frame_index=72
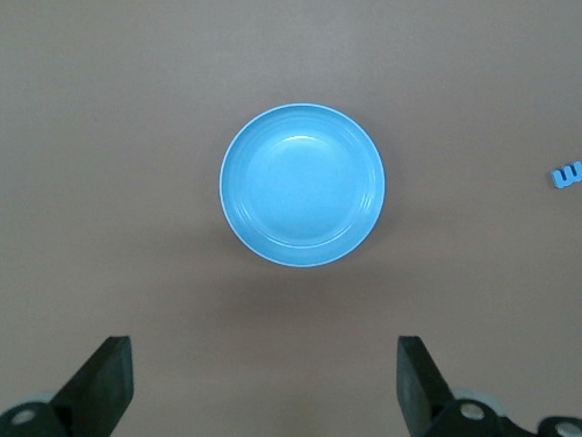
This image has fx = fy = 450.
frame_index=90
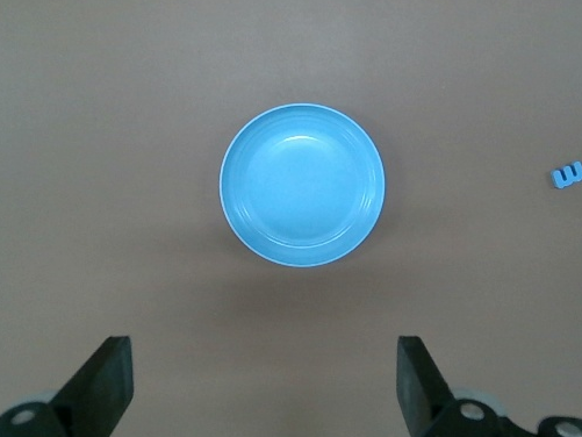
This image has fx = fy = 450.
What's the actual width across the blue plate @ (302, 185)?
19.7 cm.
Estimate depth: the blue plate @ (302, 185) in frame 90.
55.6 cm.
